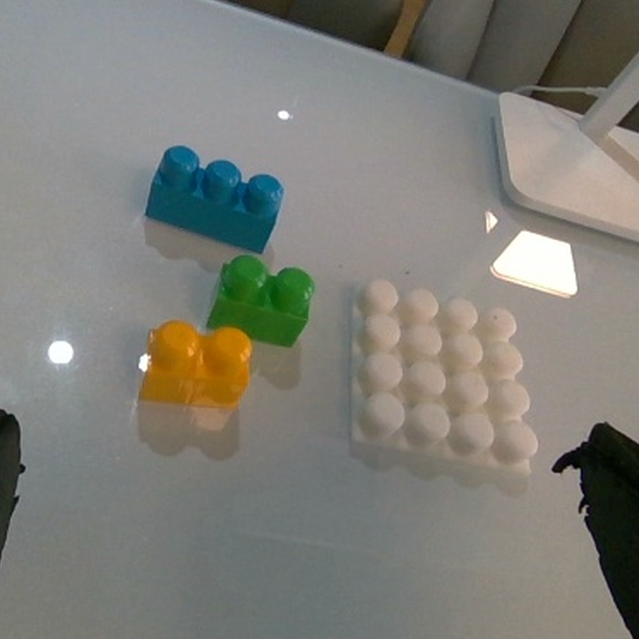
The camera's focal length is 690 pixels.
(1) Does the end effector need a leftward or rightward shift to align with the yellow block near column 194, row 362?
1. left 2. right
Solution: 1
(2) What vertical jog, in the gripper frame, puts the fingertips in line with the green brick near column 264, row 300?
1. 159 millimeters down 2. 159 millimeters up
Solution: 1
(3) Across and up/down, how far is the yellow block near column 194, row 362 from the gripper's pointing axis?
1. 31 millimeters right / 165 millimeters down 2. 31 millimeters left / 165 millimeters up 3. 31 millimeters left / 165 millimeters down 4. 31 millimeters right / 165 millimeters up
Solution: 3
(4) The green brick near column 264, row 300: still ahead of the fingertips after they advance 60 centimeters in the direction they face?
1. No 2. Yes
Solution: 1
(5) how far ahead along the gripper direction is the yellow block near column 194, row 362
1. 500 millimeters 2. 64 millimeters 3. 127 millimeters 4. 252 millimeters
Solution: 4
